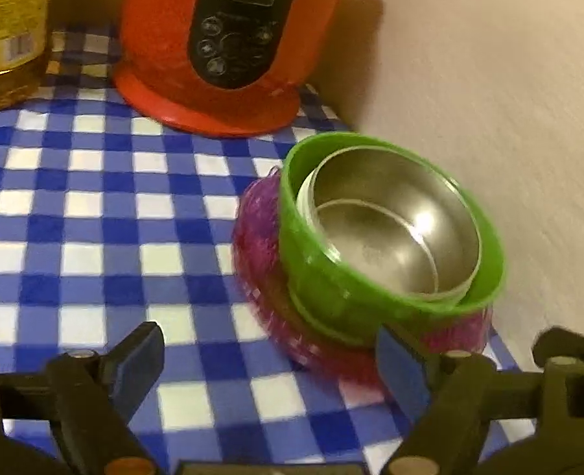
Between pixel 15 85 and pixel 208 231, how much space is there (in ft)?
0.771

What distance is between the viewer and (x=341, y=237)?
0.304m

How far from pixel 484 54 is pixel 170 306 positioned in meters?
0.321

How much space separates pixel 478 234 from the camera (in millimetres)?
287

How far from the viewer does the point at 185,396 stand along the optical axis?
25.7 centimetres

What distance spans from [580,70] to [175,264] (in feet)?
1.056

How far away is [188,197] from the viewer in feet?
1.240

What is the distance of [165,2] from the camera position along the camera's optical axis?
0.358m

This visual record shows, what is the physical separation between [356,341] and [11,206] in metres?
0.257

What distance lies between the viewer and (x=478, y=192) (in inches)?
15.41

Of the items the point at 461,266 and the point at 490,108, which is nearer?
the point at 461,266

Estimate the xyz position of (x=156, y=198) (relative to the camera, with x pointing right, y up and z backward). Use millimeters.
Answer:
(-105, 30, -366)

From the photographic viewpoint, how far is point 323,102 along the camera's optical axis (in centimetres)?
56.5

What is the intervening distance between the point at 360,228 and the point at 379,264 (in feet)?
0.086

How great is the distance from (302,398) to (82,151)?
268mm

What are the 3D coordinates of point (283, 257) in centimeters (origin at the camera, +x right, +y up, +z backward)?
(-0.5, -1.1, -27.3)

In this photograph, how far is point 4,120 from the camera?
1.226ft

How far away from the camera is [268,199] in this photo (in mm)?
315

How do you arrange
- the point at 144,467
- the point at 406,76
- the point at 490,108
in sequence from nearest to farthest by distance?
the point at 144,467
the point at 490,108
the point at 406,76

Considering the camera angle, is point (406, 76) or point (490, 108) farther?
point (406, 76)

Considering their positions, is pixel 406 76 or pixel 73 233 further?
pixel 406 76

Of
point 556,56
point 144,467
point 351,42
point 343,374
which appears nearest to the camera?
point 144,467

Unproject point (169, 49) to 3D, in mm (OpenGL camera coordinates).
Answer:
(-104, 160, -383)
